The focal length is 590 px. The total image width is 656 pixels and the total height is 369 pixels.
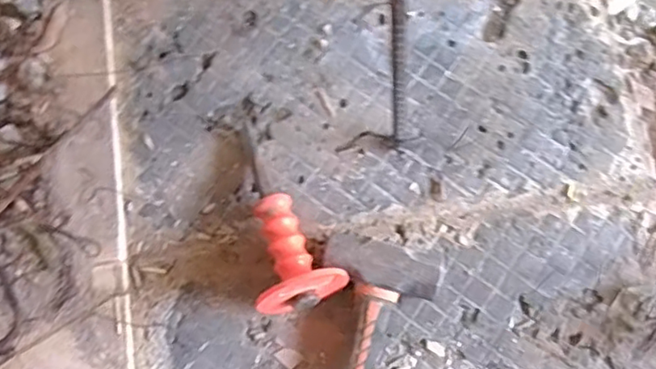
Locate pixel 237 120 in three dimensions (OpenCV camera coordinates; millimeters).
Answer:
(-89, -62, 576)

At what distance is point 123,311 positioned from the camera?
52.7 cm

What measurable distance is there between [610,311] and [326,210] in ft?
0.877

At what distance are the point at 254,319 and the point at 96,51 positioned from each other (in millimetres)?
314

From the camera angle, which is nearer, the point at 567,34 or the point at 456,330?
the point at 456,330

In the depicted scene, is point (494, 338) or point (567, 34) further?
point (567, 34)

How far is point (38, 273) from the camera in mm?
537

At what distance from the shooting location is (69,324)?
524 millimetres

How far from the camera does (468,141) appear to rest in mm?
563

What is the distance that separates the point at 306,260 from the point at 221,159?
0.458 ft

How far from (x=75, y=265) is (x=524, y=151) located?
1.416 feet

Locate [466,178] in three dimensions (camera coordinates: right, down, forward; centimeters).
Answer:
(13.1, -0.6, 55.4)

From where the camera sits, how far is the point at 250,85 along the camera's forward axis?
23.03 inches

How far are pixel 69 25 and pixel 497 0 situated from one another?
0.438m

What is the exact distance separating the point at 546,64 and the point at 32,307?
0.536 m

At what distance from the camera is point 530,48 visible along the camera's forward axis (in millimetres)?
586

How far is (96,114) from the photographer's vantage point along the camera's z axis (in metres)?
0.562

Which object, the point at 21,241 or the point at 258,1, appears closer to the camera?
the point at 21,241

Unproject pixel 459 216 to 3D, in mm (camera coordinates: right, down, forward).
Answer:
(122, 30, 544)

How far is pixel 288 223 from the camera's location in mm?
511

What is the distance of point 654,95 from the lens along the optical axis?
0.707 m
